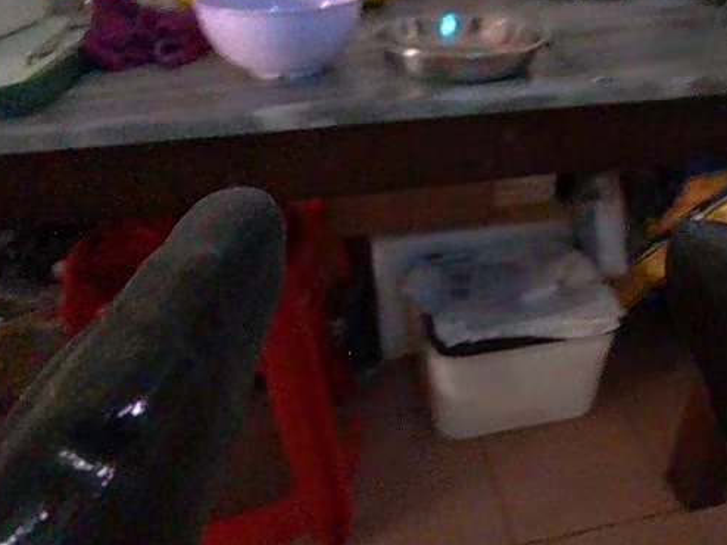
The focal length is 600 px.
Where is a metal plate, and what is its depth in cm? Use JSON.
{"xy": [465, 40], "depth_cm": 59.2}
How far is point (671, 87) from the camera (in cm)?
51.6
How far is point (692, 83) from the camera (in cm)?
51.9
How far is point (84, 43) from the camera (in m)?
0.553
